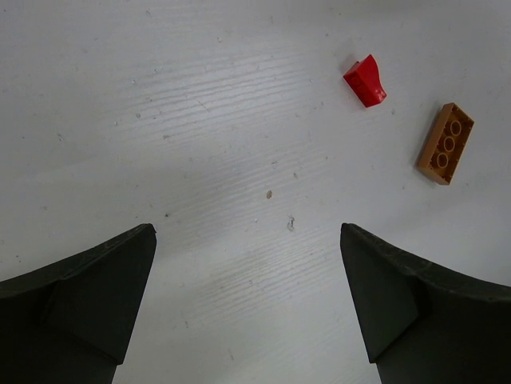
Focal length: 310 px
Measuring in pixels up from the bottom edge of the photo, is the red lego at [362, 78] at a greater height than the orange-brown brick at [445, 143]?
yes
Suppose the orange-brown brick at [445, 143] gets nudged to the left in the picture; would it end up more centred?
yes
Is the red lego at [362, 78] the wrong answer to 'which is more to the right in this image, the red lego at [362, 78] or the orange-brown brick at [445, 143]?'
yes
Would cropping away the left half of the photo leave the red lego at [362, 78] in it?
yes
